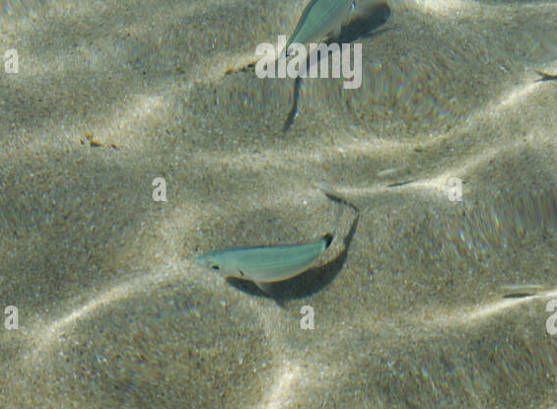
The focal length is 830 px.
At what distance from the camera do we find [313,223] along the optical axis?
2399mm

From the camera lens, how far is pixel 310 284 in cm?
232

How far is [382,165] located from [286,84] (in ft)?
1.43

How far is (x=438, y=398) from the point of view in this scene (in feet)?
6.89

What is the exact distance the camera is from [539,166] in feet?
7.98

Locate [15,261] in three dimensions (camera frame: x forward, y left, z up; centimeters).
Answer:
(243, 75, -16)

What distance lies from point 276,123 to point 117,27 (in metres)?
0.74

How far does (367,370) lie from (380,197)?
1.76 feet

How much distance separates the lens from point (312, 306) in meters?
2.29

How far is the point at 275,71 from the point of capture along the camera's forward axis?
2744 mm

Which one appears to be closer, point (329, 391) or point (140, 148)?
point (329, 391)

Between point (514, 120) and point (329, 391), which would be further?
point (514, 120)

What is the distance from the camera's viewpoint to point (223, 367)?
2.20 metres

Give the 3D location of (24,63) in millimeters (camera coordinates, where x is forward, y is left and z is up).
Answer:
(2885, 887, 495)

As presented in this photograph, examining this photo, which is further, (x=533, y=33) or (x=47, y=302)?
(x=533, y=33)

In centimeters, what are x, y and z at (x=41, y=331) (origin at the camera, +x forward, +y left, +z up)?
(227, 62, -33)

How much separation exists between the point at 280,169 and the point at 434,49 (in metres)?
0.68

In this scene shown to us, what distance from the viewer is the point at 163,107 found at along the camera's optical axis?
2716 millimetres

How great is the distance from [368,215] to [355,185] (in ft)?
0.43

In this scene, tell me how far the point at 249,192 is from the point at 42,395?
79 cm

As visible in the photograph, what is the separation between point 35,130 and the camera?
2690 mm
